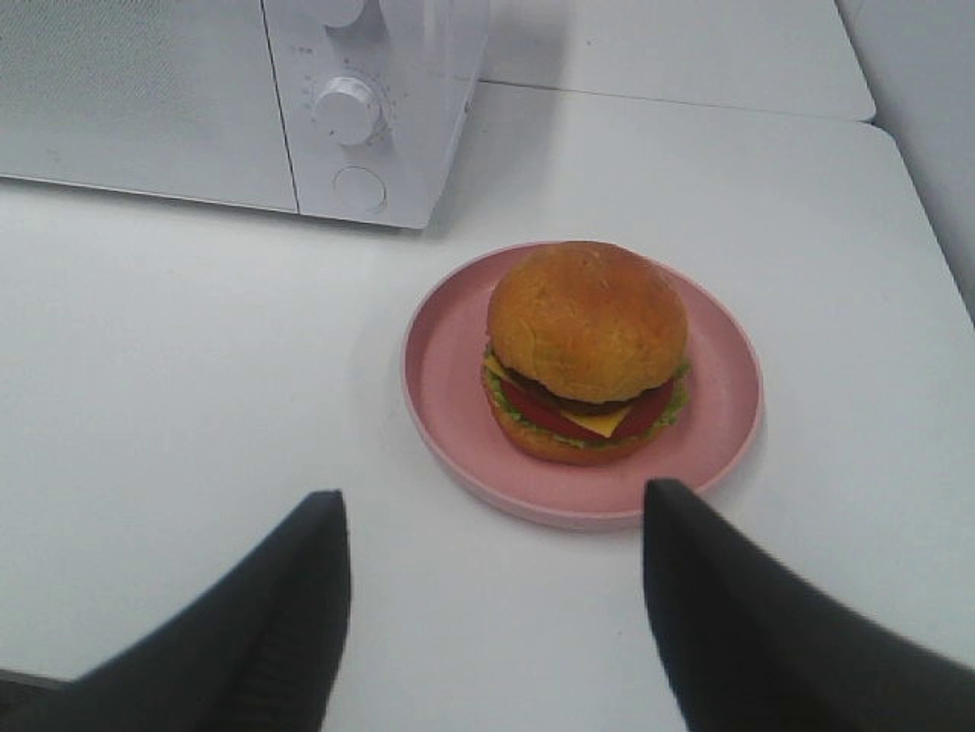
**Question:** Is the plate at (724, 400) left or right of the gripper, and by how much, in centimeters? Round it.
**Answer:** right by 14 cm

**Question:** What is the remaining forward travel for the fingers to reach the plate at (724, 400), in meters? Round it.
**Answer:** about 0.30 m

